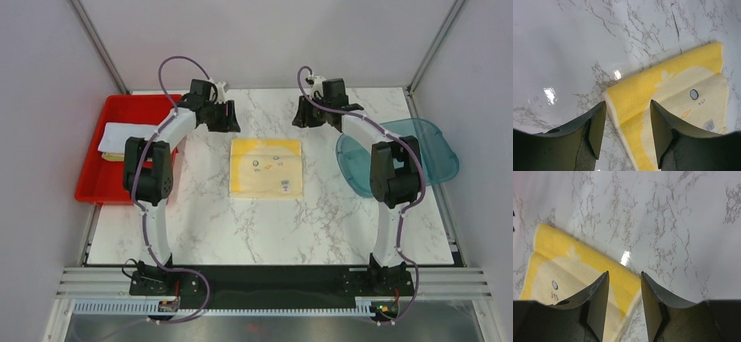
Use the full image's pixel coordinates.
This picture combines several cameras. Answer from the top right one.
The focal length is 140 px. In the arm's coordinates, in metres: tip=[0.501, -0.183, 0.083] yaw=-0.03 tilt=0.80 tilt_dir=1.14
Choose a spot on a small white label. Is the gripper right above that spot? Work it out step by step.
Small white label: at (709, 124)
Where the gripper would land: (613, 94)
Offset right in the picture ≈ 0.231 m
Offset up in the picture ≈ -0.097 m
Picture right, in the arm's axes = (cos(yaw), sin(yaw)) = (cos(-0.03), sin(-0.03)) = (1.000, -0.030)
Picture up, in the arm's axes = (-sin(yaw), cos(yaw)) = (0.030, 1.000)
Move = offset right × picture right + offset up × picture up = 0.231 × (1.000, -0.030) + (-0.097) × (0.030, 1.000) = (0.228, -0.104) m
Goal = tip + move = (0.501, -0.183) + (0.228, -0.104) = (0.729, -0.287) m
Distance to move = √(0.228² + (-0.104)²) = 0.251 m
Lined up (within 0.02 m)? 0.251 ≥ 0.02, so no
